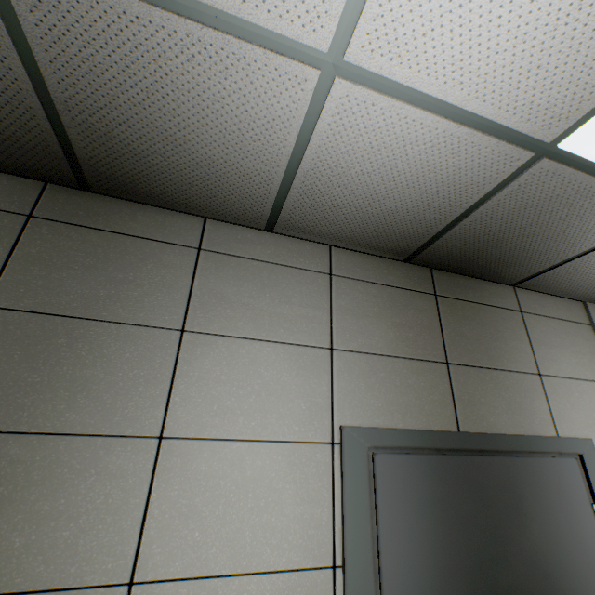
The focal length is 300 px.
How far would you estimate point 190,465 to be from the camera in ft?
4.24

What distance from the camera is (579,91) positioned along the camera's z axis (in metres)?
1.06

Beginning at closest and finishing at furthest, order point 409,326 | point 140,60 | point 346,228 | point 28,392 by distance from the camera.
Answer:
1. point 140,60
2. point 28,392
3. point 346,228
4. point 409,326

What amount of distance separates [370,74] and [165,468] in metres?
1.73

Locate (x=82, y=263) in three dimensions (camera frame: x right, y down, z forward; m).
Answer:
(-1.07, -0.17, 1.48)

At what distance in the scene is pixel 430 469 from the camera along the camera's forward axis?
1602mm

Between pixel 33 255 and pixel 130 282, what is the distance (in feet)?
1.44

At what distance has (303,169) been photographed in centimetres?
142

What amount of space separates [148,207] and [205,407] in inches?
45.5

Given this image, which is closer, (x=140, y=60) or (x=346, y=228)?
(x=140, y=60)

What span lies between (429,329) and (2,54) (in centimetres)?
237

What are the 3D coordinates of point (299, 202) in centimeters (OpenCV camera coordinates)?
(1, -52, 162)

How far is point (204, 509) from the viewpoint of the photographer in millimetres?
1246

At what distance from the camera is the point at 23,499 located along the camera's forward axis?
109 cm

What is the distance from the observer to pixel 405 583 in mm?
1357

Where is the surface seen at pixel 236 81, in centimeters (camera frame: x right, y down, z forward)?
(-22, -78, 107)

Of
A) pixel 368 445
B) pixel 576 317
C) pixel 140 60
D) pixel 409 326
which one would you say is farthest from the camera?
pixel 576 317

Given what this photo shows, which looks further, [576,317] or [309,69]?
[576,317]

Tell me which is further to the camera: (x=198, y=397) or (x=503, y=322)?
(x=503, y=322)

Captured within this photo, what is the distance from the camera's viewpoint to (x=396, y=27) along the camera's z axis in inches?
35.9

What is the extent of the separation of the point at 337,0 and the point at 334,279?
1292 mm

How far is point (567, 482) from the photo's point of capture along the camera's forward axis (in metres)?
1.84

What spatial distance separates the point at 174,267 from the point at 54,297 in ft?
1.78
